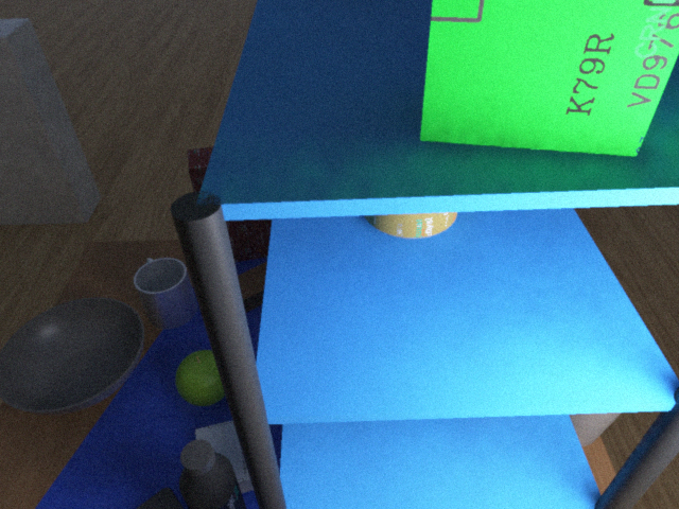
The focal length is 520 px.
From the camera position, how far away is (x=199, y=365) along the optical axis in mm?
669

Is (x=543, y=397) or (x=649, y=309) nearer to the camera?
(x=543, y=397)

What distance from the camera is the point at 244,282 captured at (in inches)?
32.82

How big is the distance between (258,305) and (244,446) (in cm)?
51.6

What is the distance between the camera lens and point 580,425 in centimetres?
61.4

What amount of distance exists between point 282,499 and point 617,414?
407mm

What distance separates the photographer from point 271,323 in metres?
0.374

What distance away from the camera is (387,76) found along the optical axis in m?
0.302

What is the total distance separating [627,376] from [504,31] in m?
0.242

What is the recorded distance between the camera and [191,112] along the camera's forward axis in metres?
2.751

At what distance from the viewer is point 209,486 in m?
0.492

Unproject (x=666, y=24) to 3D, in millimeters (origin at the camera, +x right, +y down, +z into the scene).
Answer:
(121, -85, 194)

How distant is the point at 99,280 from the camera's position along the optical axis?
0.891 meters

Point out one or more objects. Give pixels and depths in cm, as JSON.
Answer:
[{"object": "bottle", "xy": [208, 478], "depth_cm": 49.0}, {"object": "mug", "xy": [170, 301], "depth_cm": 77.0}, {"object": "bowl", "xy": [69, 356], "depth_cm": 76.3}]

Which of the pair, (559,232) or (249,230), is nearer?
(559,232)

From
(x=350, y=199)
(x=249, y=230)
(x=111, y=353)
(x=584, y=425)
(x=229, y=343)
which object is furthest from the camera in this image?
(x=249, y=230)

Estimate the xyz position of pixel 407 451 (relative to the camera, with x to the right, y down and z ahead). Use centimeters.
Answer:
(6.1, 17.8, 47.0)

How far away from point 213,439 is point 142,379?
169 mm
